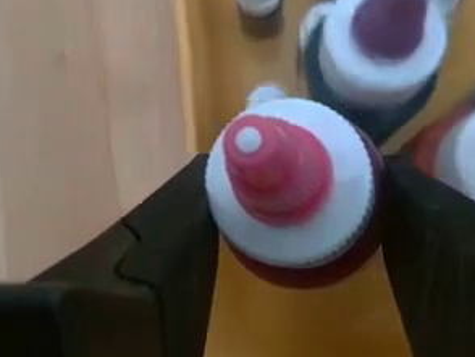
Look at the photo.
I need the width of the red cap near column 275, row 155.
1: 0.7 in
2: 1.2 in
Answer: 1
